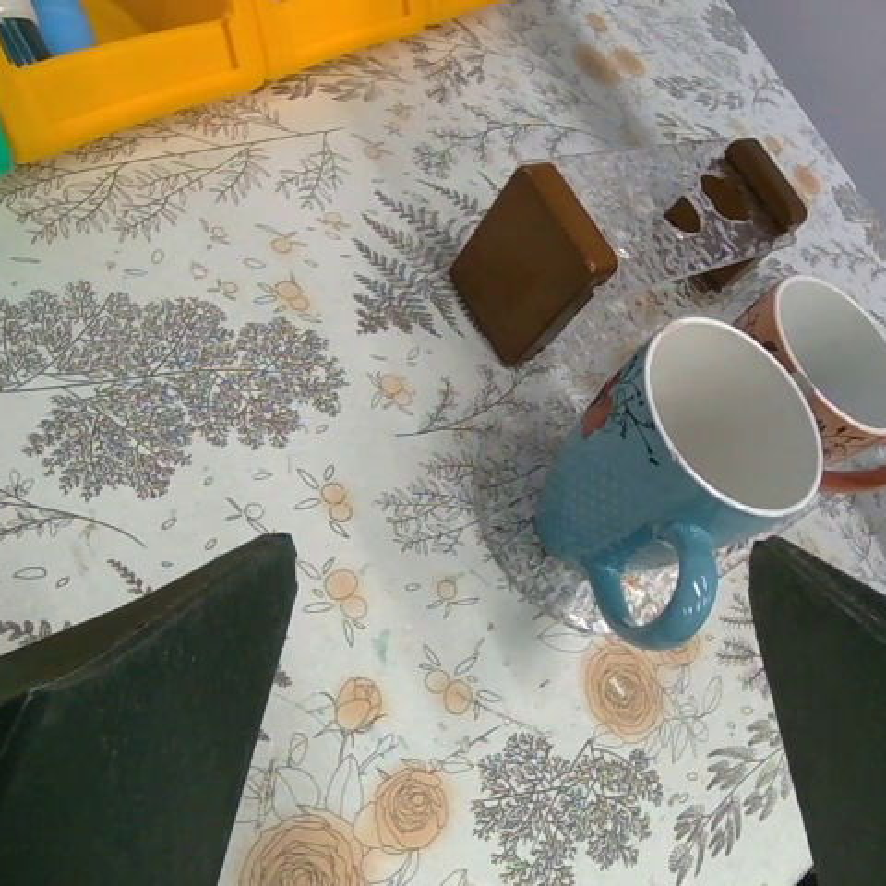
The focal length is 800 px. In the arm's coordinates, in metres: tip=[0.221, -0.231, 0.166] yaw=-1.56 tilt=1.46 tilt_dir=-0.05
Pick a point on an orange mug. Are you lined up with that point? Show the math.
Orange mug: pixel (827, 342)
Going straight down, the gripper lands at: (300, 729)
Gap right in the image ≈ 0.192 m
Gap up in the image ≈ 0.177 m
Image right, in the arm's axes = (cos(yaw), sin(yaw)) = (cos(-1.56), sin(-1.56)) = (0.011, -1.000)
Image up, in the arm's axes = (-sin(yaw), cos(yaw)) = (1.000, 0.011)
Move = gap right × image right + gap up × image up = 0.192 × (0.011, -1.000) + 0.177 × (1.000, 0.011) = (0.179, -0.190) m
Target = tip + move = (0.221, -0.231) + (0.179, -0.190) = (0.400, -0.421) m
Length of the move = √(0.179² + (-0.190)²) = 0.261 m
Lined up (within 0.02 m)? 0.261 ≥ 0.02, so no
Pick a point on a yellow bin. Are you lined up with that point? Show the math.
Yellow bin: pixel (176, 56)
Going straight down, the gripper lands at: (300, 729)
Gap right in the image ≈ -0.104 m
Gap up in the image ≈ 0.240 m
Image right, in the arm's axes = (cos(yaw), sin(yaw)) = (cos(-1.56), sin(-1.56)) = (0.011, -1.000)
Image up, in the arm's axes = (-sin(yaw), cos(yaw)) = (1.000, 0.011)
Move = gap right × image right + gap up × image up = -0.104 × (0.011, -1.000) + 0.240 × (1.000, 0.011) = (0.239, 0.107) m
Target = tip + move = (0.221, -0.231) + (0.239, 0.107) = (0.460, -0.124) m
Length of the move = √(0.239² + 0.107²) = 0.262 m
Lined up (within 0.02 m)? 0.262 ≥ 0.02, so no
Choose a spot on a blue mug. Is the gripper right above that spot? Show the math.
Blue mug: pixel (702, 493)
Going straight down, the gripper lands at: (300, 729)
Gap right in the image ≈ 0.094 m
Gap up in the image ≈ 0.064 m
Image right, in the arm's axes = (cos(yaw), sin(yaw)) = (cos(-1.56), sin(-1.56)) = (0.011, -1.000)
Image up, in the arm's axes = (-sin(yaw), cos(yaw)) = (1.000, 0.011)
Move = gap right × image right + gap up × image up = 0.094 × (0.011, -1.000) + 0.064 × (1.000, 0.011) = (0.065, -0.093) m
Target = tip + move = (0.221, -0.231) + (0.065, -0.093) = (0.286, -0.324) m
Length of the move = √(0.065² + (-0.093)²) = 0.113 m
Lined up (within 0.02 m)? 0.113 ≥ 0.02, so no
